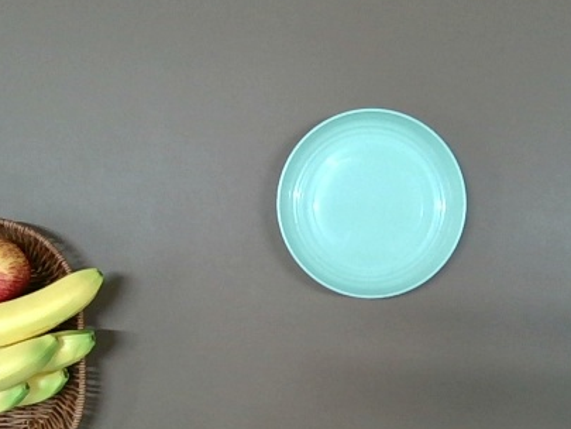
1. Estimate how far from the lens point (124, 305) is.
Its depth is about 60.1 cm.
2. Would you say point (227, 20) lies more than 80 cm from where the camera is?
Nope.
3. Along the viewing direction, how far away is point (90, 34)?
The depth is 61.9 cm.
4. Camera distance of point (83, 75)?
I'd estimate 61.7 cm.
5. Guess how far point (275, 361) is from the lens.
It's roughly 59.2 cm from the lens.
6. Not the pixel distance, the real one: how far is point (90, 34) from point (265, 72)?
It's about 19.6 cm.
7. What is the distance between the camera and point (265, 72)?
61.1 cm from the camera.
